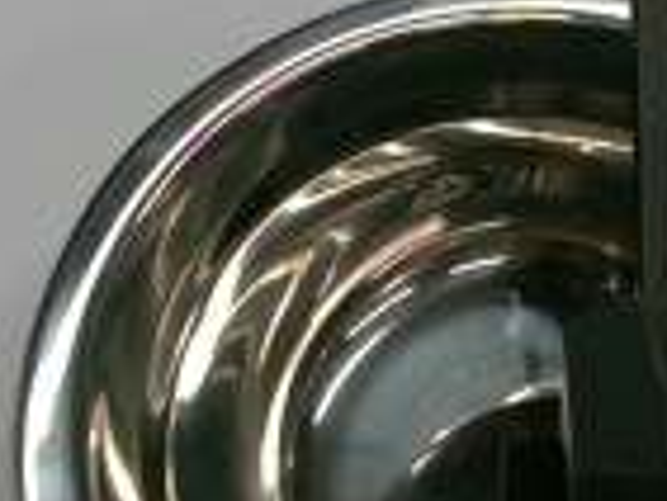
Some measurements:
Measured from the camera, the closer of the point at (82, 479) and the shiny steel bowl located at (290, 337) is the point at (82, 479).
